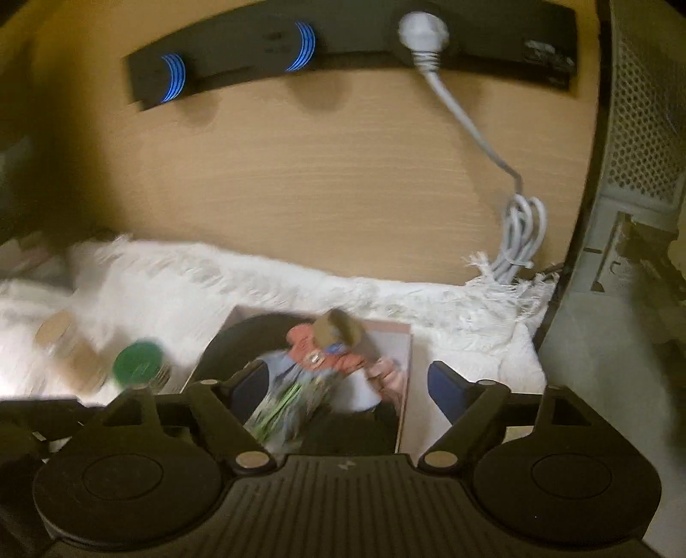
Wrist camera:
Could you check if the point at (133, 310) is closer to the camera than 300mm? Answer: nope
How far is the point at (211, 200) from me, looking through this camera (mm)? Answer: 378mm
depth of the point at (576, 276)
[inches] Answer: 8.8in
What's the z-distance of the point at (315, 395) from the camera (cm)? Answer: 26.2cm
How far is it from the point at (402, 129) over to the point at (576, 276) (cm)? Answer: 21.1cm
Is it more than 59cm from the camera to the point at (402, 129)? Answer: nope
